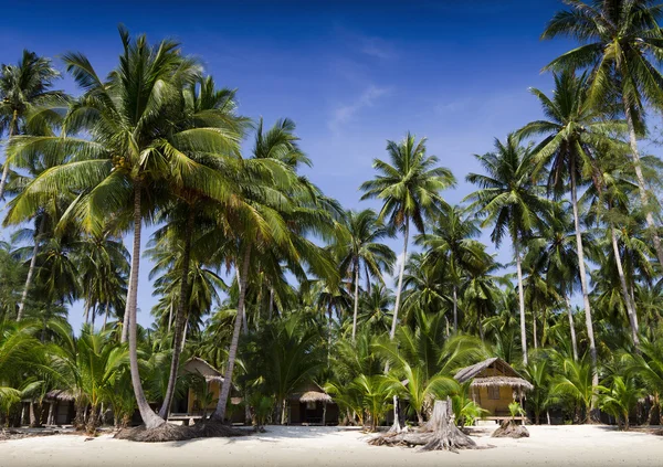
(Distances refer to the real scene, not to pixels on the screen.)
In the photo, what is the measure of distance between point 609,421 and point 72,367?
27560 mm

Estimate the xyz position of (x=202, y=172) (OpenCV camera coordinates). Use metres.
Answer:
(-3.73, -1.76, 14.48)

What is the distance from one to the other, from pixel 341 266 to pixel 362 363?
425 inches

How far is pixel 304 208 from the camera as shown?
19.1 metres

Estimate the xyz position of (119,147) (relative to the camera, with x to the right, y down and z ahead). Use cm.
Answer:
(-620, -253, 1464)

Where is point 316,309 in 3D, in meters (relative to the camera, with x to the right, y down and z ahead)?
(-1.18, 6.03, 39.50)

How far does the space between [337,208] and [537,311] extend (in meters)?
29.8

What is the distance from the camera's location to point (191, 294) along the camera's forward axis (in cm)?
3231

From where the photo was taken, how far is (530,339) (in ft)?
149

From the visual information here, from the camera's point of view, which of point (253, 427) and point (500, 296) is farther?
point (500, 296)

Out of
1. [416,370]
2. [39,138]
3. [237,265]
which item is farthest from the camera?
[237,265]

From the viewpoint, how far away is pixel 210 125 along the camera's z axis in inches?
653

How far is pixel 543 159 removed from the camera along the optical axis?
1000 inches

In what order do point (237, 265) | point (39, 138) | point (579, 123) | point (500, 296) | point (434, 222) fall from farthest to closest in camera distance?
1. point (500, 296)
2. point (434, 222)
3. point (579, 123)
4. point (237, 265)
5. point (39, 138)

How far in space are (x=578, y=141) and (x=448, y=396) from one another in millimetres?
15405

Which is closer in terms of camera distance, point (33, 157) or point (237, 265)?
point (33, 157)

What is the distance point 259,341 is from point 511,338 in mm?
17644

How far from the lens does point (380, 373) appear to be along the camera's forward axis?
2323 cm

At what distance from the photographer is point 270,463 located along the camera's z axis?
11438mm

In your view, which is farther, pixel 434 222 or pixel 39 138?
pixel 434 222

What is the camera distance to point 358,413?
22438 mm

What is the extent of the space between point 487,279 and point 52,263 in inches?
1168

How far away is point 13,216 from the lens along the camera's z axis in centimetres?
1401
